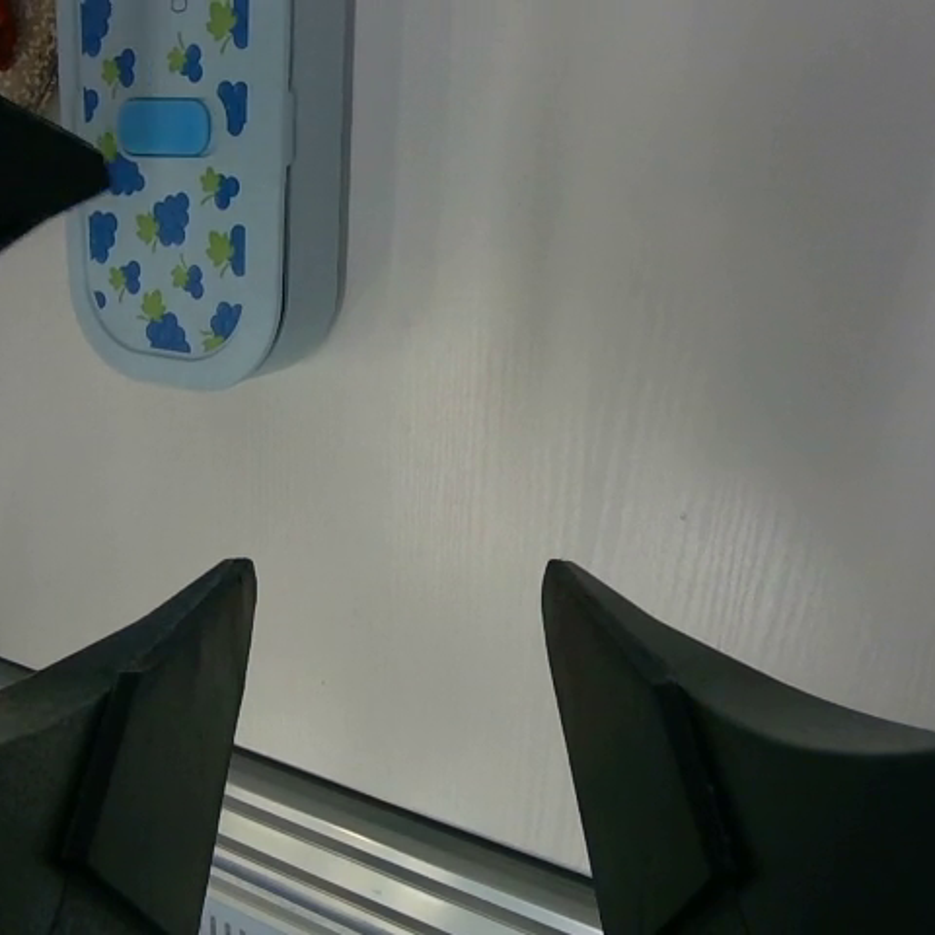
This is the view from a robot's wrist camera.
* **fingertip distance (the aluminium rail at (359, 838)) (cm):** 29
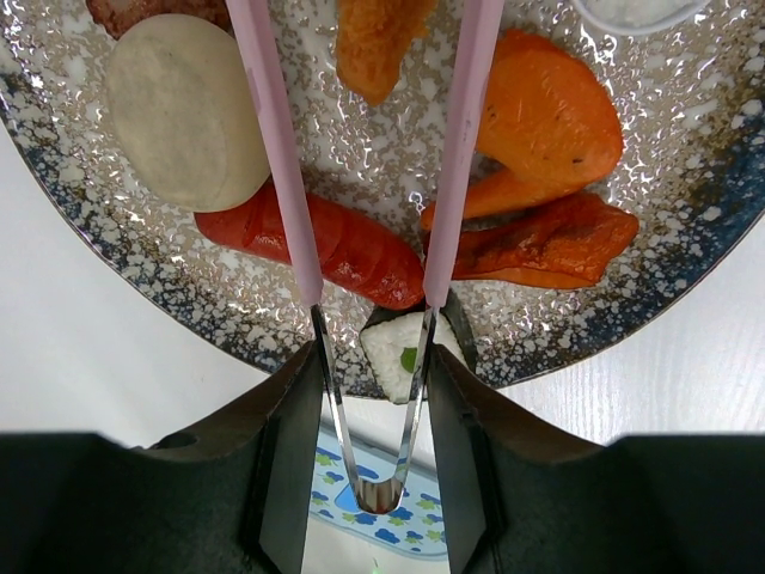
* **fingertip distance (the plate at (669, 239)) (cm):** 11
